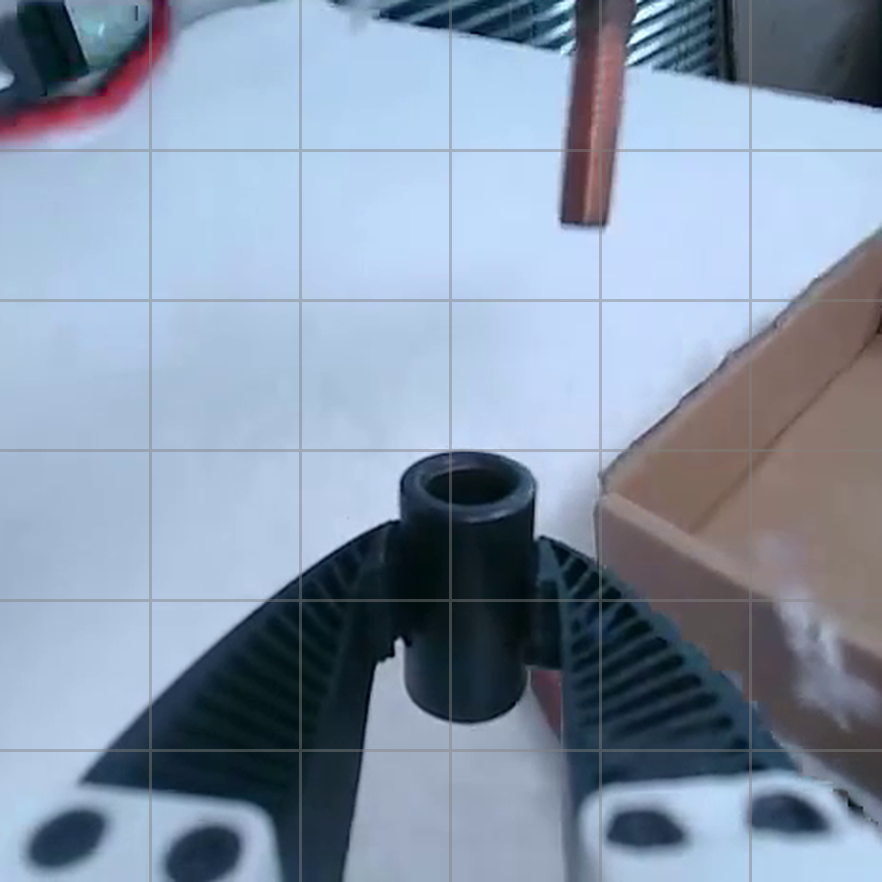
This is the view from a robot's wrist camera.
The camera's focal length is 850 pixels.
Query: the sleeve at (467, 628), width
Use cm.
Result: 1.9
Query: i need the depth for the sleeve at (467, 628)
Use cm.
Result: 11.9
